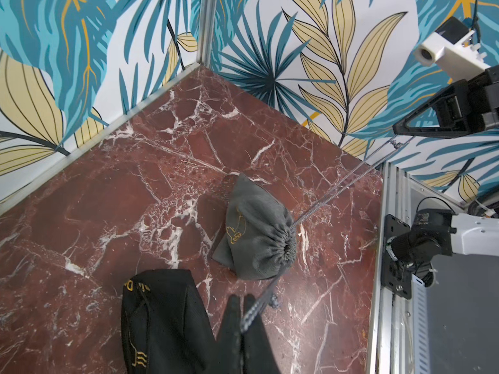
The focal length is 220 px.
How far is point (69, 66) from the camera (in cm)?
40.3
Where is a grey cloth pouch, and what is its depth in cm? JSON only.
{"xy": [257, 246], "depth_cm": 37.2}
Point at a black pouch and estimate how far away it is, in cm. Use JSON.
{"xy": [167, 337], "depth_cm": 29.1}
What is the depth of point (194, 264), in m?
0.422
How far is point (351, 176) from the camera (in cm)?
66.7
